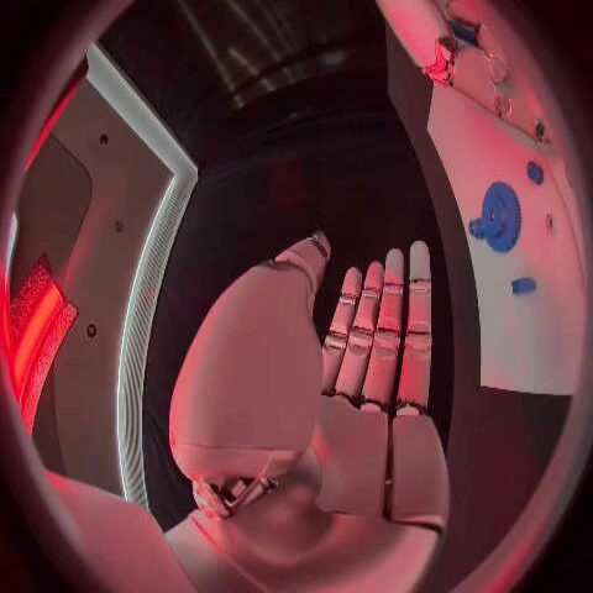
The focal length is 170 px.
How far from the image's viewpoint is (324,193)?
2.477 feet

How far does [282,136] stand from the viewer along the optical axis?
1.05 metres

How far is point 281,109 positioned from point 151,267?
1388mm

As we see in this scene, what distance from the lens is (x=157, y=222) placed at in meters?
0.99

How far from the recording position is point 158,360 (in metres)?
0.81

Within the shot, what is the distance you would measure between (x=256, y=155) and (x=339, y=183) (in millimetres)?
736

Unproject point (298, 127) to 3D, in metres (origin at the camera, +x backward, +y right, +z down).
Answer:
(-1.028, -0.006, -1.023)

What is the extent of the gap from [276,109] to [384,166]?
964 millimetres

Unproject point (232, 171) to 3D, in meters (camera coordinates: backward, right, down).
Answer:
(-1.108, -0.512, -0.781)

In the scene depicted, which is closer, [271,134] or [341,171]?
[341,171]

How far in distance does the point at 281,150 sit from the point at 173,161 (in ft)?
3.41

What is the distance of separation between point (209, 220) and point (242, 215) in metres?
0.30

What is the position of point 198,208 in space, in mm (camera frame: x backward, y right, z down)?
(-1114, -790, -559)

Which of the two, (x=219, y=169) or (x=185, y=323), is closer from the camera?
(x=185, y=323)

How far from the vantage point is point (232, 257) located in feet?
2.69

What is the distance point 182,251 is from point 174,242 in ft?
0.62

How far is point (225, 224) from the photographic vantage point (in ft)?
3.03

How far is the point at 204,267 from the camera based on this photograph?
873 millimetres

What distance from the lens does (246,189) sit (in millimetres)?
962

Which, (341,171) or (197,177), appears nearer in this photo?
(341,171)

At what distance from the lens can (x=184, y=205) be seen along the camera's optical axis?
1.19 meters
